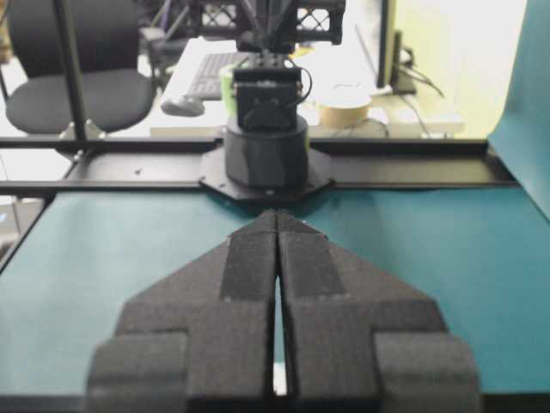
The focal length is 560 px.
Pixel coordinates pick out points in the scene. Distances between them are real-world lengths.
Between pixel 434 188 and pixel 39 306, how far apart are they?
0.43 m

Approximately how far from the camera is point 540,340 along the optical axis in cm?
42.0

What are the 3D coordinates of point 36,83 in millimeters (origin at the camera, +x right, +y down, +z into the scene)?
(-798, -448, 1891)

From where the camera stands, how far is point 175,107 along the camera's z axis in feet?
3.33

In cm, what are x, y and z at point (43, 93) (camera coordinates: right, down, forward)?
(-73.2, -39.0, 178.6)

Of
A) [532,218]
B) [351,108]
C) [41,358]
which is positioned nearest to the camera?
[41,358]

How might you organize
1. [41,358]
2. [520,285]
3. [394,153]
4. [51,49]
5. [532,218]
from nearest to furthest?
1. [41,358]
2. [520,285]
3. [532,218]
4. [394,153]
5. [51,49]

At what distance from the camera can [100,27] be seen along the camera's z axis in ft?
5.87

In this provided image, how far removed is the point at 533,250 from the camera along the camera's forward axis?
20.71 inches

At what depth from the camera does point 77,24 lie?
1758 mm

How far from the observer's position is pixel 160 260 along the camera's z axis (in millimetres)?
527

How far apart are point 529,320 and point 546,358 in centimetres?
4.2

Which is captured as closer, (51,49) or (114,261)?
(114,261)

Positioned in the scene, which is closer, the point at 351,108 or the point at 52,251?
the point at 52,251

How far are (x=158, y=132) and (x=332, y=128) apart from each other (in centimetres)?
30.1

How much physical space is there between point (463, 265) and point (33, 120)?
1400 mm

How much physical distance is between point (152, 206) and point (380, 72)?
69.3 centimetres

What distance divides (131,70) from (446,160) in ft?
4.80

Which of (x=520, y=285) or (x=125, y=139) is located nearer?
(x=520, y=285)

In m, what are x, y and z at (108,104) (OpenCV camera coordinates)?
(-0.486, -0.329, 1.662)

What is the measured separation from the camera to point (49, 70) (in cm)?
186.8

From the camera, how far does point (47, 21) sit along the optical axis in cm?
179.4

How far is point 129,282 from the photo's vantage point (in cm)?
49.8
